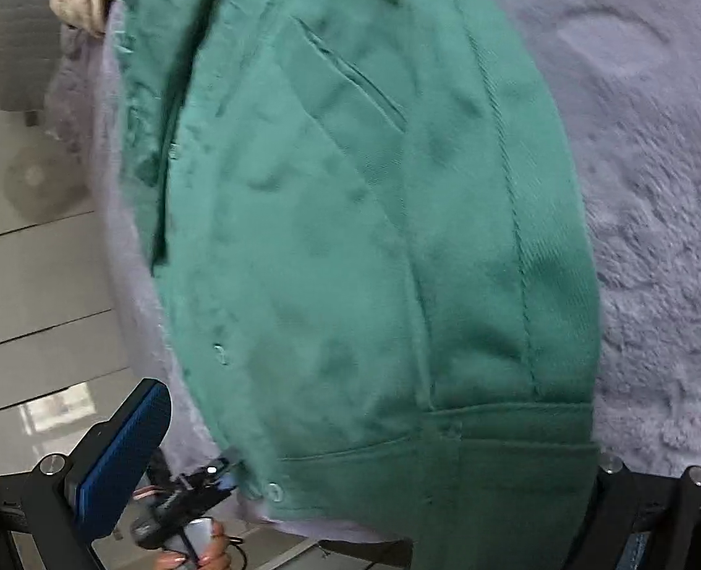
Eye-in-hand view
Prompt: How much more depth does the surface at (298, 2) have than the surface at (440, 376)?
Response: 3.5 cm

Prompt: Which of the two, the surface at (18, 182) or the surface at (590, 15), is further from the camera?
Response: The surface at (18, 182)

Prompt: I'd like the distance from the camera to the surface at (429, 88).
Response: 8.6 cm

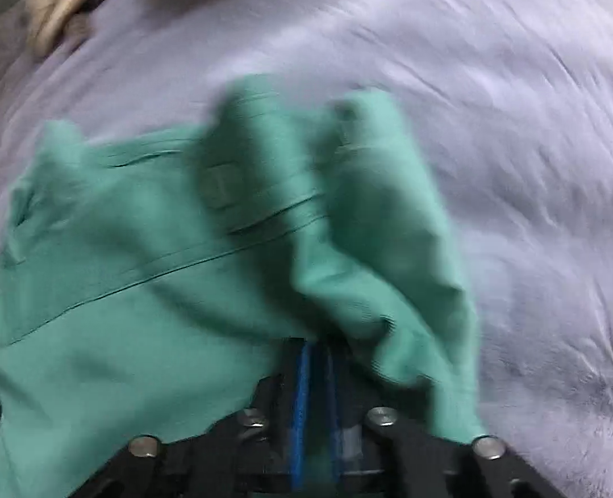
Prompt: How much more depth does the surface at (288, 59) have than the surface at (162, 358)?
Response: 3.0 cm

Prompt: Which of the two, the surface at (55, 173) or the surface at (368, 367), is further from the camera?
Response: The surface at (55, 173)

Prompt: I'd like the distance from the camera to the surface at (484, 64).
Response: 11.7 cm

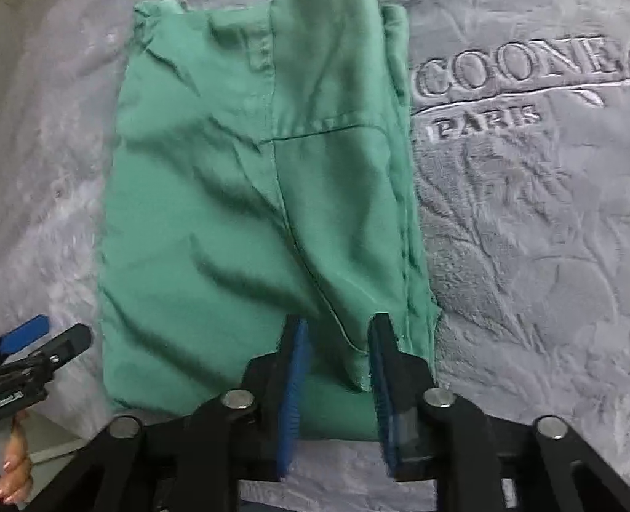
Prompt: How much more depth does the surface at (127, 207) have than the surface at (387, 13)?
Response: 4.7 cm

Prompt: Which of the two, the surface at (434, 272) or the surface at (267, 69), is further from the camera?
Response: The surface at (267, 69)

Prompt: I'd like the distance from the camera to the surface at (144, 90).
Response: 25.2 cm

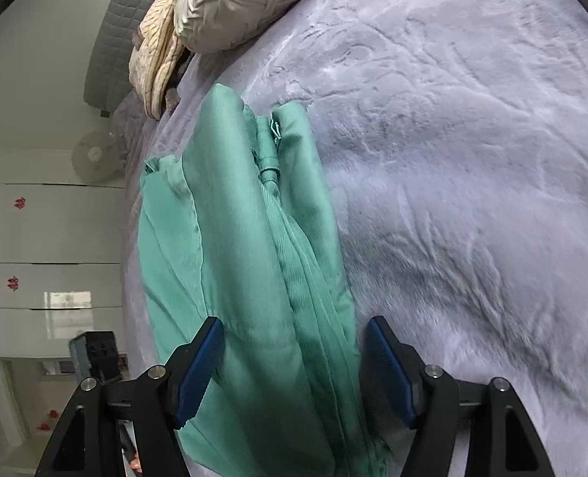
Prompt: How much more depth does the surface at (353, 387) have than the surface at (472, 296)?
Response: 3.0 cm

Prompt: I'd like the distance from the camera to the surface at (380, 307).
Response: 10.9 cm

